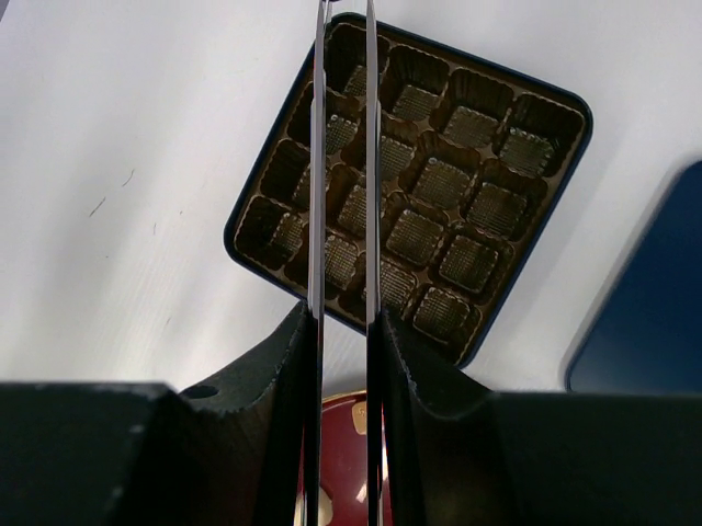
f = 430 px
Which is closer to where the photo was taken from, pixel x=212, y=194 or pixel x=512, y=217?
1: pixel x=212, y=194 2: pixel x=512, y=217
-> 2
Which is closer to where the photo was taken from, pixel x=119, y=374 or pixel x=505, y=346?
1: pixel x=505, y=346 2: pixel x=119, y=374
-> 1
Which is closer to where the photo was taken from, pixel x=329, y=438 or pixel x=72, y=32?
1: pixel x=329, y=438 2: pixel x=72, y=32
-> 1
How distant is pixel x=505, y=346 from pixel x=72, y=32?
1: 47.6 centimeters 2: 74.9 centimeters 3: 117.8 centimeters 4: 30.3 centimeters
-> 1
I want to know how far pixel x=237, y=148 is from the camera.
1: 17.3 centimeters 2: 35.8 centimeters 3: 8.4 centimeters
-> 2
